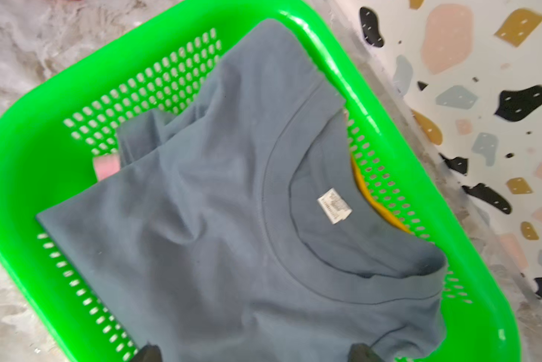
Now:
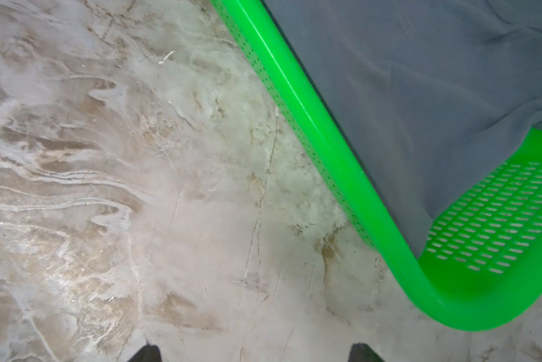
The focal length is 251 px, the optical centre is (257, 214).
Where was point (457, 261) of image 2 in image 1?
out of view
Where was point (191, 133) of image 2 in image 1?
hidden
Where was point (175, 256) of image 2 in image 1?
out of view
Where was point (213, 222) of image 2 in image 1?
out of view
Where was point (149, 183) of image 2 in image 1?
out of view
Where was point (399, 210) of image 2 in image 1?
out of view
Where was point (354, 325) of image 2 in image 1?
out of view
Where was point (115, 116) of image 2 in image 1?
[24, 337]
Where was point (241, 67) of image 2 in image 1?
hidden
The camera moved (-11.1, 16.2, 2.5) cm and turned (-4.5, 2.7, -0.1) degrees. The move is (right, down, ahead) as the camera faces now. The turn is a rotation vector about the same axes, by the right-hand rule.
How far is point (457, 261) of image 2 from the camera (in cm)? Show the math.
Same point in image 1: out of view, so can't triangulate
Estimated depth ≈ 20.1 cm
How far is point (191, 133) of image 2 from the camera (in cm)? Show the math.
Same point in image 1: hidden, so can't triangulate
Estimated depth ≈ 21.7 cm
